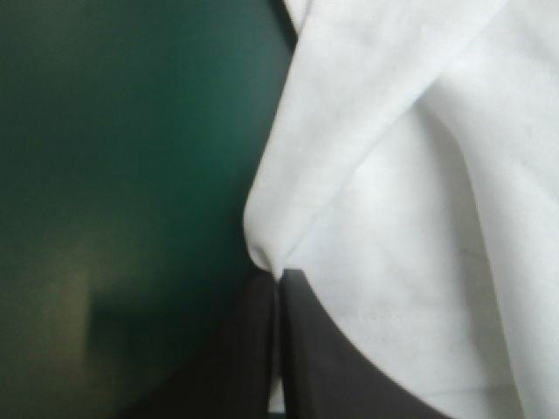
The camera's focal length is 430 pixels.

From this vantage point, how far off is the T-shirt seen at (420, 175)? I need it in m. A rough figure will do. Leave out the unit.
0.13

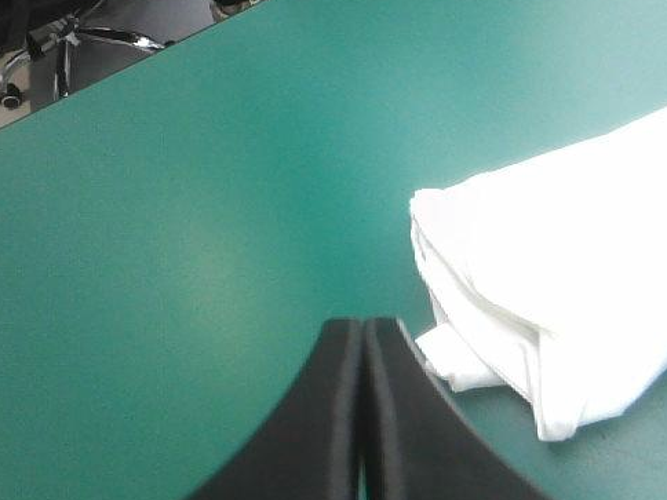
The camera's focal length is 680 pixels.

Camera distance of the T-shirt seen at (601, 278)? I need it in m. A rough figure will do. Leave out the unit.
0.44

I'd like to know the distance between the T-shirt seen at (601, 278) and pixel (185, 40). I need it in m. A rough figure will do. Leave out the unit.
0.45

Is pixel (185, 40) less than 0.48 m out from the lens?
Nope.

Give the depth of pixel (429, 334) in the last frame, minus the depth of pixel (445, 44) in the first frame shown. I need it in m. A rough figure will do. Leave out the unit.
0.34

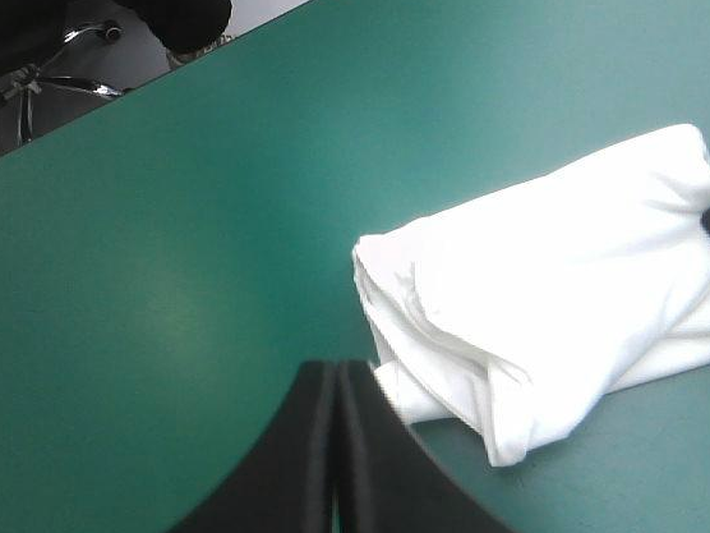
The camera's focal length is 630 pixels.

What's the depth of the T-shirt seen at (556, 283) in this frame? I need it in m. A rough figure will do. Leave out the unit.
0.44

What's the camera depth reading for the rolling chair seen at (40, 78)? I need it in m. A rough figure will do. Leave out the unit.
1.71

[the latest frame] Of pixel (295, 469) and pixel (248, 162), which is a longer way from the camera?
pixel (248, 162)

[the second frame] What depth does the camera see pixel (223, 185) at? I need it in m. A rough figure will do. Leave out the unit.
0.58

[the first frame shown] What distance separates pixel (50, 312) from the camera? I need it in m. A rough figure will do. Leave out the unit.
0.12

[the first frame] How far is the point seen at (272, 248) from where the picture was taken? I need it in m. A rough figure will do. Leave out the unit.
0.12

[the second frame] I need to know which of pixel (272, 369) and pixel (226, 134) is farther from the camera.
pixel (226, 134)

